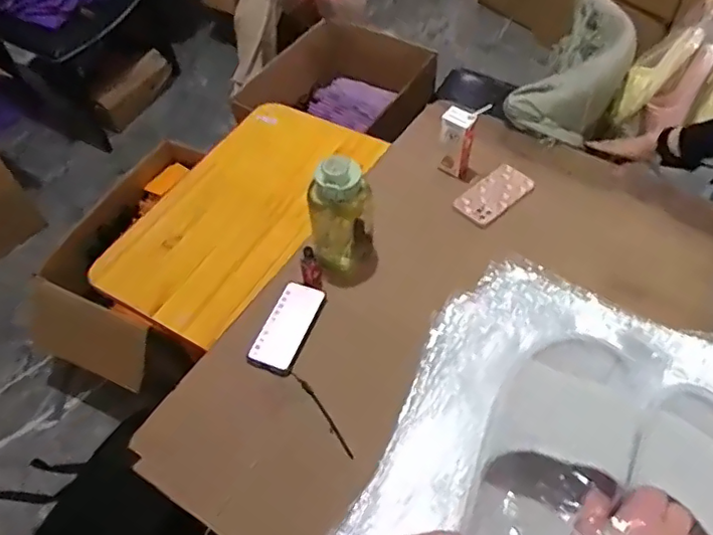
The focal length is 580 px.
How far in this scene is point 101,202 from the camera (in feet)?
5.306

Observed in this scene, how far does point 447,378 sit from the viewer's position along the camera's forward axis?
0.607m

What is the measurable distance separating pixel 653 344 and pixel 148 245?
87.4cm

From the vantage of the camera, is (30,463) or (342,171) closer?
(342,171)

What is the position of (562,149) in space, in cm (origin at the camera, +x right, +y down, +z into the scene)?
(44.0, -25.2, 122.9)

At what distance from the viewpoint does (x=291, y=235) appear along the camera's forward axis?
1118mm

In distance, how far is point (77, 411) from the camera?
1.629 meters

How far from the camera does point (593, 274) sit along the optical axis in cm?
123.1

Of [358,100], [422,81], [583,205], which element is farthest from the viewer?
[358,100]

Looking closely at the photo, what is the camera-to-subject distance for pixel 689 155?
45.69 inches

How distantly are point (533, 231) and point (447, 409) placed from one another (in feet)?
2.572

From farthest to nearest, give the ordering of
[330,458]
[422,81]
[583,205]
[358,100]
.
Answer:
1. [358,100]
2. [422,81]
3. [583,205]
4. [330,458]

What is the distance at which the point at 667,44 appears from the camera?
1.348m

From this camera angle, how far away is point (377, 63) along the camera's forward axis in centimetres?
183.4

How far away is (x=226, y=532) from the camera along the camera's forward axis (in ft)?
2.582

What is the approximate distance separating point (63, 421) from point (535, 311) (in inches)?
57.79

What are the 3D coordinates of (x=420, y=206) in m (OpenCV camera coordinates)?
(0.145, -0.137, 1.295)

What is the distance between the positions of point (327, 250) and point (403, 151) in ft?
1.179

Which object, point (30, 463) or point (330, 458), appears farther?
point (30, 463)

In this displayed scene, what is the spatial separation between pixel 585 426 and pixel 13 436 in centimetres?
161.0

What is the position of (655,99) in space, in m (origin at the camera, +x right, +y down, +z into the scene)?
(0.697, -0.393, 1.345)

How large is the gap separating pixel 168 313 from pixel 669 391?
31.40 inches

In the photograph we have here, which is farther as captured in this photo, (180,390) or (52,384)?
(52,384)
